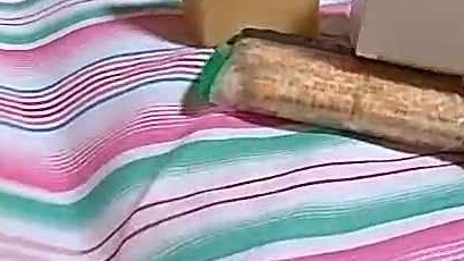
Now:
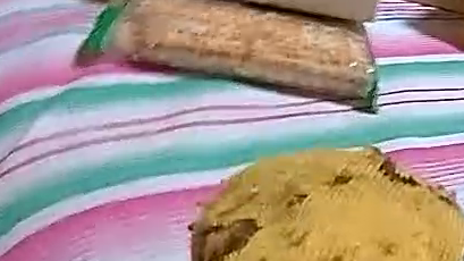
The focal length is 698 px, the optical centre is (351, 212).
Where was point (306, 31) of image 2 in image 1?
[414, 86]
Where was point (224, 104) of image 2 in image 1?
[339, 160]
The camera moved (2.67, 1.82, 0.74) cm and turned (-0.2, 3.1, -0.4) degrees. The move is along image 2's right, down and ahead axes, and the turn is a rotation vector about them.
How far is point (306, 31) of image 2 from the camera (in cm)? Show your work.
Match in image 1: (414, 86)
Lens distortion: too large to triangulate
Depth ≈ 25.5 cm
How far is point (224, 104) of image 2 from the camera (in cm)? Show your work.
Match in image 1: (339, 160)
Lens distortion: small
Corrected for the turn = (339, 160) rotated by (0.2, -3.1, 0.4) degrees = (302, 157)
Shift in x = 302 - 224 = 78 px
Pixels from centre = 302 - 351 = -49 px
Depth = (focal length * move right - pixels from centre * move ahead) / shift = (698 * 2.67 - (-49) * 0.74) / 78 = (1863.66 - (-36.26)) / 78 = 1899.92 / 78 = 24.4 cm
